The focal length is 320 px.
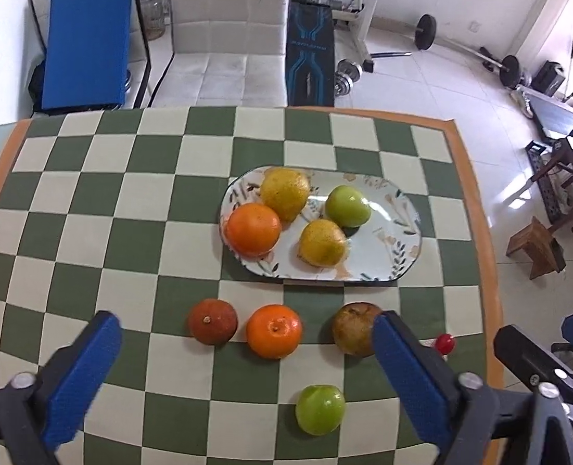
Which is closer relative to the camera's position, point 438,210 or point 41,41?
point 438,210

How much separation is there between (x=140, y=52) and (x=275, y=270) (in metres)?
0.993

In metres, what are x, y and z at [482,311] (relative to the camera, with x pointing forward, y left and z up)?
(0.423, -0.312, -0.125)

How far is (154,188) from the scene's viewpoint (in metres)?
0.423

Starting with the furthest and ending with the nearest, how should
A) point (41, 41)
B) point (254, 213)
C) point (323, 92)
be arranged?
point (323, 92), point (41, 41), point (254, 213)

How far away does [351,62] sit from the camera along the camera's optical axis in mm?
1543

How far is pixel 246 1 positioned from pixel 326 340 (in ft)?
3.270

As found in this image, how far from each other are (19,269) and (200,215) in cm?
29.1

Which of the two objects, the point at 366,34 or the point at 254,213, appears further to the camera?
the point at 366,34

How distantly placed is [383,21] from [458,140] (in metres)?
2.004

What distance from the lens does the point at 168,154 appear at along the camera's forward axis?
0.448 meters

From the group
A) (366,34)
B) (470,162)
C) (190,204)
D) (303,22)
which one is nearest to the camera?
(190,204)

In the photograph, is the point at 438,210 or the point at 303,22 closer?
the point at 438,210

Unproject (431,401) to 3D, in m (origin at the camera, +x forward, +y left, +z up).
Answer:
(0.071, -0.041, -0.045)

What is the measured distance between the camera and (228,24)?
893mm

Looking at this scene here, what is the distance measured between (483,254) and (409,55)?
1987mm

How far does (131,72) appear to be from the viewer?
35.66 inches

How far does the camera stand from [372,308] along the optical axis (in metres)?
0.356

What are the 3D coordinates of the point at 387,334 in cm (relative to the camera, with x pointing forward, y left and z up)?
(10.1, -3.5, -3.5)

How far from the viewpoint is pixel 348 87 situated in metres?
1.487

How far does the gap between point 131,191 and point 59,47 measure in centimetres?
75.8

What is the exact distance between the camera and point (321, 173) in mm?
441

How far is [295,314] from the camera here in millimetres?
351
